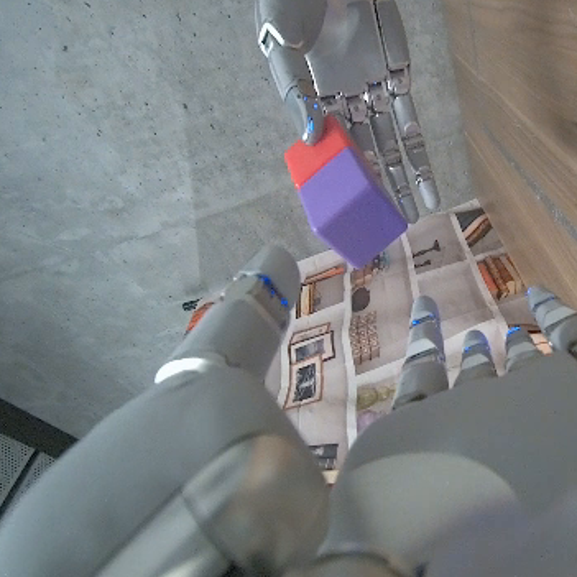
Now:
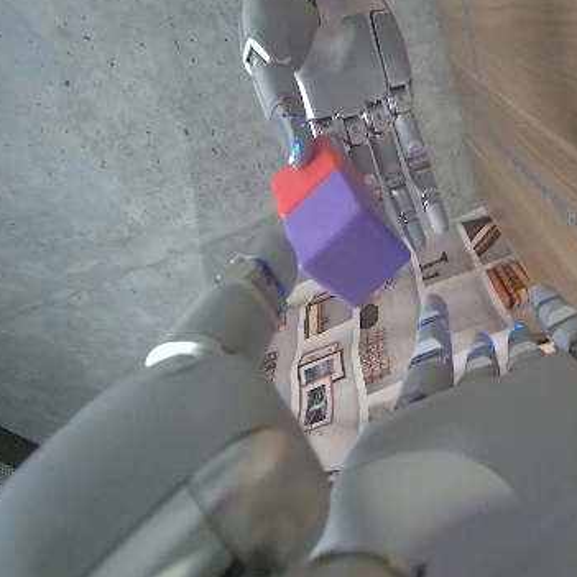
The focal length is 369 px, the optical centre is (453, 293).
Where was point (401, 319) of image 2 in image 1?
[392, 305]
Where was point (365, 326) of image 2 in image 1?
[356, 309]
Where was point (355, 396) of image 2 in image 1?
[344, 376]
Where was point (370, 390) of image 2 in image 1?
[359, 371]
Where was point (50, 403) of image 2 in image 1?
[35, 369]
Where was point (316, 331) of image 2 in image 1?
[307, 311]
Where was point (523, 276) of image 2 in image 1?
[512, 269]
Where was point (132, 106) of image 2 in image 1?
[131, 76]
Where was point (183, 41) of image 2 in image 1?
[185, 15]
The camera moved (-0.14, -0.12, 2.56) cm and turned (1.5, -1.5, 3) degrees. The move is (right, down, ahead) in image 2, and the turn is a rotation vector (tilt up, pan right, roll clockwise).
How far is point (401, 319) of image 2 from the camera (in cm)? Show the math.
Same point in image 1: (392, 305)
Lens distortion: small
Without the rotation = (392, 305) rotated by (-1.5, 1.5, -3) degrees = (403, 318)
Parallax in x = 403 - 401 = 2 px, too small to triangulate
Depth by eye: about 81.5 cm
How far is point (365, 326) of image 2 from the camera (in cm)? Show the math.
Same point in image 1: (356, 309)
Lens distortion: small
Without the rotation = (356, 309) rotated by (-1.5, 1.5, -3) degrees = (367, 323)
Parallax in y = 323 - 326 = -3 px, too small to triangulate
Depth by eye: about 83.4 cm
